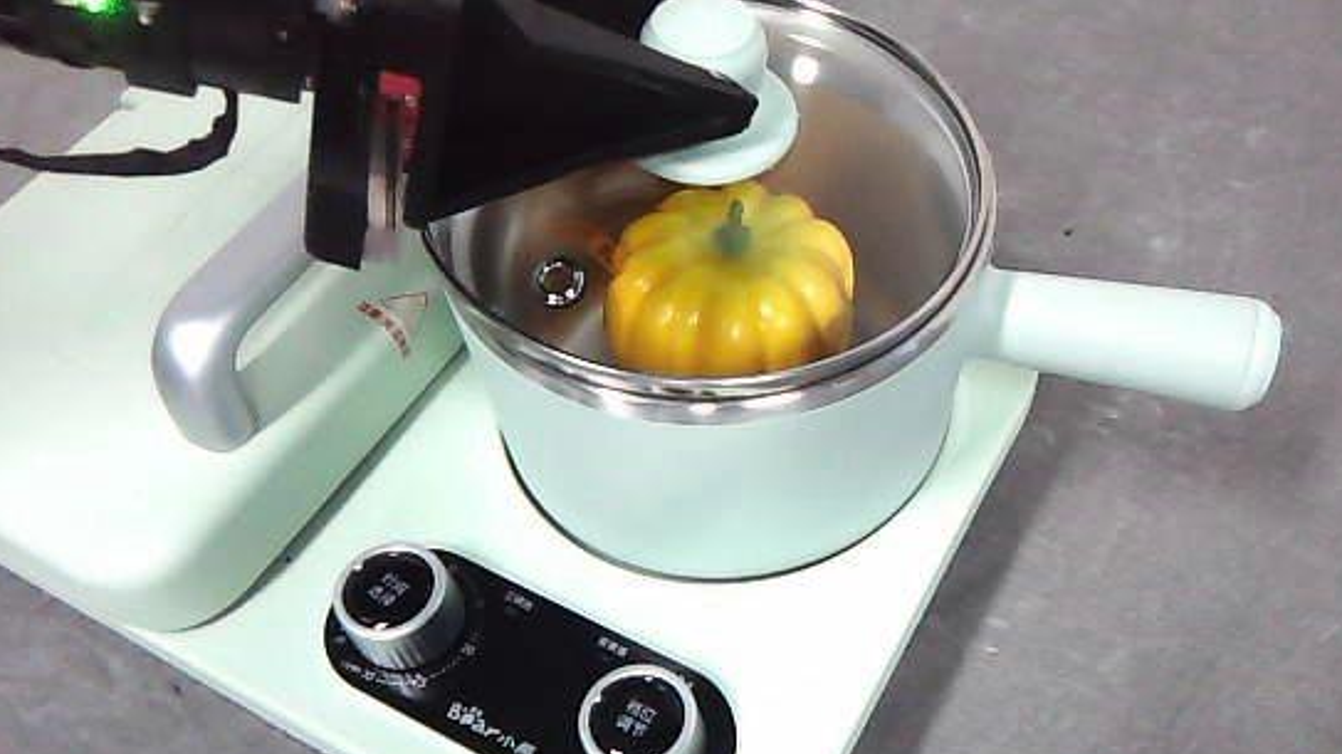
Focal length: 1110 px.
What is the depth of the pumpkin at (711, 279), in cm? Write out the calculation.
Physical span: about 7.8 cm
Edge pixels: (609, 279), (856, 279)
Span in the image = 856 - 609 = 247 px
Distance from the camera = focal length * physical span / span in the image = 1110 * 7.8 / 247 = 35.1 cm
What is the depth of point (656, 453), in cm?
28.8
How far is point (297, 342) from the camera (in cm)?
34.4
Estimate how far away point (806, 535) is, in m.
0.333
